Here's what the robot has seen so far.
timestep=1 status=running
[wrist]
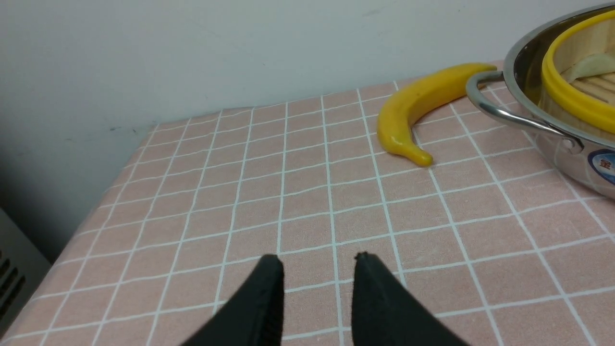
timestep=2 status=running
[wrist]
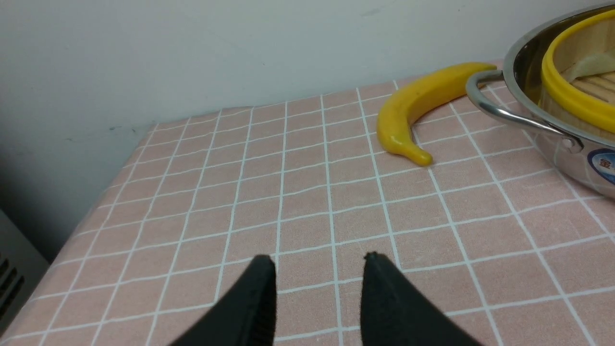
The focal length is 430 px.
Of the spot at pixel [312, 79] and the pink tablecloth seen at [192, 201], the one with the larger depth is the spot at pixel [312, 79].
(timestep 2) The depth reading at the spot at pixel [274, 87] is 540 mm.
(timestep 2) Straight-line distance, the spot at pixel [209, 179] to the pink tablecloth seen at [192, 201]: 34 mm.
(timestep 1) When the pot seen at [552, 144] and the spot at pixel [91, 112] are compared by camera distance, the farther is the spot at pixel [91, 112].
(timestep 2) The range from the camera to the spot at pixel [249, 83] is 534 mm.
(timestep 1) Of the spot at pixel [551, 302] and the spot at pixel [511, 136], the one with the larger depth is the spot at pixel [511, 136].
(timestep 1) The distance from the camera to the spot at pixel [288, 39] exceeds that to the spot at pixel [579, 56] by 112 mm.
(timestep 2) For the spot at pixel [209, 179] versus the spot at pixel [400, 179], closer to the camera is the spot at pixel [400, 179].
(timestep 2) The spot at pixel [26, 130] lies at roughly 556 mm from the camera.
